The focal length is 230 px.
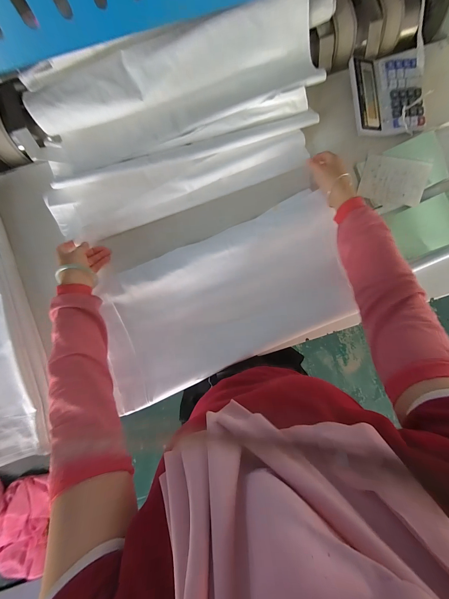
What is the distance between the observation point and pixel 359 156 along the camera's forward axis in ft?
1.63

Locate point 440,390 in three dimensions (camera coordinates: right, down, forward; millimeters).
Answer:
(227, 95, 236)

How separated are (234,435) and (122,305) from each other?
344 millimetres

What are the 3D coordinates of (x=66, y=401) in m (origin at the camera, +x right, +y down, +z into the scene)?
(-0.207, 0.134, 0.295)

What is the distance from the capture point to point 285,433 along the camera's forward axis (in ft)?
0.71

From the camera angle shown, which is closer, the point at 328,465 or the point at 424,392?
the point at 328,465

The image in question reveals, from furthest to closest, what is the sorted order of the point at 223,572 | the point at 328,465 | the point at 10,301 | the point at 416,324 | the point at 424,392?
the point at 10,301 → the point at 416,324 → the point at 424,392 → the point at 328,465 → the point at 223,572

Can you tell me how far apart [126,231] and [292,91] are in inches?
17.44

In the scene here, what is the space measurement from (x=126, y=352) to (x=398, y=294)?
481 millimetres

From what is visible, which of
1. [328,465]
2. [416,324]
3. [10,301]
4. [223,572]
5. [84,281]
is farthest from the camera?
[10,301]

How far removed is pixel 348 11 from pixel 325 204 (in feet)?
1.42

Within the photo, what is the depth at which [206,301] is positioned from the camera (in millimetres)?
493

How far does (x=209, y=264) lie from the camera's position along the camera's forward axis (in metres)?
0.49

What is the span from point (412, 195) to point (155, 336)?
0.62 metres

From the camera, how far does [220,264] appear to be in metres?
0.49

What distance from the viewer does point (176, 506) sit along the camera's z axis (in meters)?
0.18

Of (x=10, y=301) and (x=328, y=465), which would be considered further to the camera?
(x=10, y=301)

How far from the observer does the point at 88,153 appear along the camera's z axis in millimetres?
451

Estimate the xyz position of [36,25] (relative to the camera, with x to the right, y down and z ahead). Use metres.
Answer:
(-0.262, -0.382, 0.313)

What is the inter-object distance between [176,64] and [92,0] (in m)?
0.15

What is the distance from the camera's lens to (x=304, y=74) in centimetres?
47.0

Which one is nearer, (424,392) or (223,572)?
(223,572)

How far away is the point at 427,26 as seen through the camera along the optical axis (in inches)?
20.61
